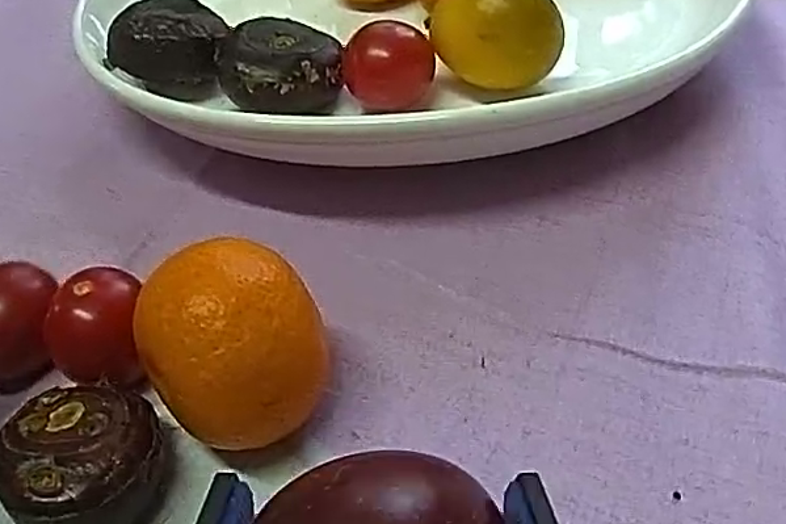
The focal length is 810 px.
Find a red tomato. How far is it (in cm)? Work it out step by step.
Position in the image: (386, 63)
Edge pixels: (343, 65), (433, 65)
Size in the image = 433 - 343 = 90 px
Real size ≈ 2.7 cm
Distance from the camera = focal length · real size / size in the image = 810 · 2.7 / 90 = 24.3 cm
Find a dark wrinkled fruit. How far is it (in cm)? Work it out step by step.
Position in the image: (277, 63)
Edge pixels: (219, 62), (341, 68)
Size in the image = √((341 - 219)² + (68 - 62)²) = 122 px
Real size ≈ 3.9 cm
Distance from the camera = focal length · real size / size in the image = 810 · 3.9 / 122 = 25.9 cm
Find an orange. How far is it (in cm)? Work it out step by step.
Position in the image: (232, 348)
Edge pixels: (185, 247), (281, 439)
Size in the image = √((281 - 185)² + (439 - 247)²) = 215 px
Real size ≈ 4.6 cm
Distance from the camera = focal length · real size / size in the image = 810 · 4.6 / 215 = 17.3 cm
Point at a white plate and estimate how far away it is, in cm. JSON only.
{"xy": [648, 11], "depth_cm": 28.4}
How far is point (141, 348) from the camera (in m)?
0.171
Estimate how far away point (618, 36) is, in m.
0.274
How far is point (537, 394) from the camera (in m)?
0.183
